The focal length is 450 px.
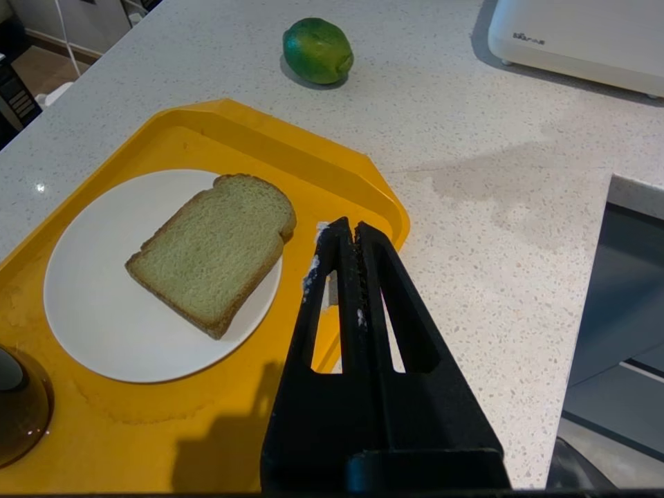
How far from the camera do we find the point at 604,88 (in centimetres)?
51.8

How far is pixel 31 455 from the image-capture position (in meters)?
0.31

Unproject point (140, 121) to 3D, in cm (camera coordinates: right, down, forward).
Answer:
(-21.1, -14.1, 48.0)

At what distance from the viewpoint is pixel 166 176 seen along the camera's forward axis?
0.44 m

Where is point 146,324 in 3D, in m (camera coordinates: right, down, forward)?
(-0.154, 0.062, 0.359)

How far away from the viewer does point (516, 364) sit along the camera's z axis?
0.35m

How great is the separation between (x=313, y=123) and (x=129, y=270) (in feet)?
0.81

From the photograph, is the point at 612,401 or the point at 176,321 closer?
the point at 176,321

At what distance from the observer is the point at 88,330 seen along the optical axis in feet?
1.16

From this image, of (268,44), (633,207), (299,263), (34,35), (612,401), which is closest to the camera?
(299,263)

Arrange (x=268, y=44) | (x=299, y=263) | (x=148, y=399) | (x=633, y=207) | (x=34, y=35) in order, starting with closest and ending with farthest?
(x=148, y=399) → (x=299, y=263) → (x=633, y=207) → (x=268, y=44) → (x=34, y=35)

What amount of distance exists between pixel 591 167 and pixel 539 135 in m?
0.06

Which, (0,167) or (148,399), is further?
(0,167)

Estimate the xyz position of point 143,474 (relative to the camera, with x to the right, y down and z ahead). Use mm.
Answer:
(-134, 160, 305)

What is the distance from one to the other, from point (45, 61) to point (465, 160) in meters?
2.22

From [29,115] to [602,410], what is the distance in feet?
6.71

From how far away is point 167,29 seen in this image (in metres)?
0.56

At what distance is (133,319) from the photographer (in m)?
0.36

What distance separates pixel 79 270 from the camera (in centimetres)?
37.8

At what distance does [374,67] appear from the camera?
0.54m

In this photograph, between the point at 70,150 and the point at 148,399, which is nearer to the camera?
the point at 148,399

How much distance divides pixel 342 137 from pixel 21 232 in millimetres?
328

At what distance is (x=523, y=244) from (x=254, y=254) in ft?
0.79
